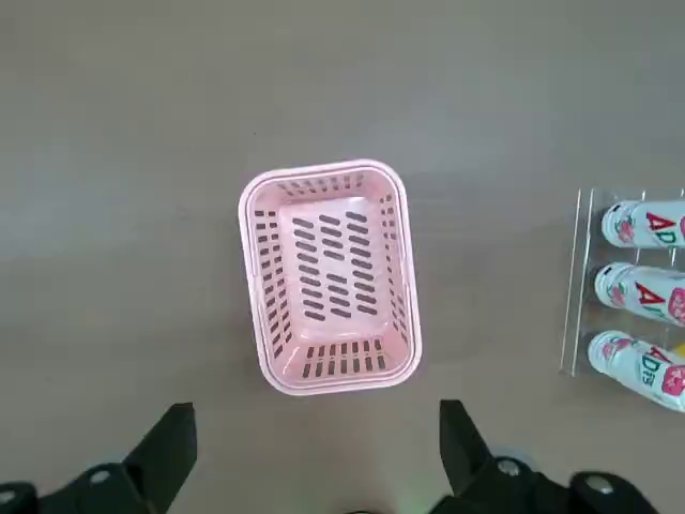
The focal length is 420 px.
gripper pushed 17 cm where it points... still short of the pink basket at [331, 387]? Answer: yes
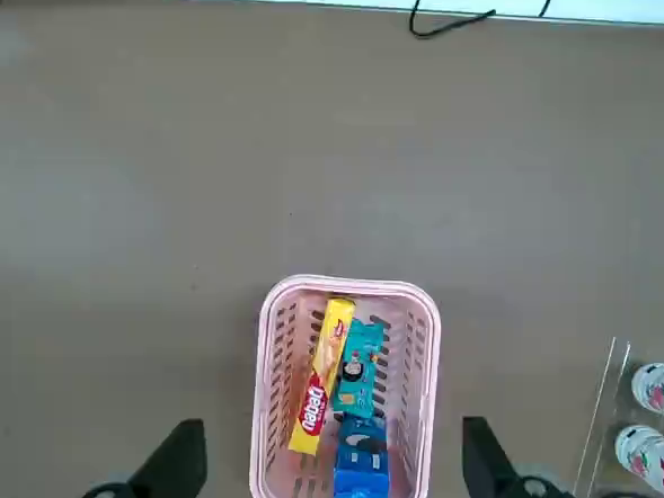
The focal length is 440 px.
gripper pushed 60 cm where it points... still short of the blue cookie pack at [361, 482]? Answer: no
